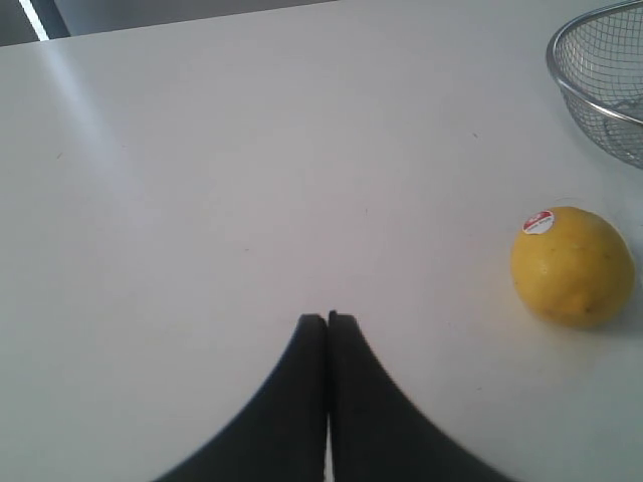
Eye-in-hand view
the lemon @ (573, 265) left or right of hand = right
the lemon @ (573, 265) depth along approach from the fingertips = 117 mm
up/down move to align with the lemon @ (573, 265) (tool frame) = down 34 mm
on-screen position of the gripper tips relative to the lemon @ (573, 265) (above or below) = below
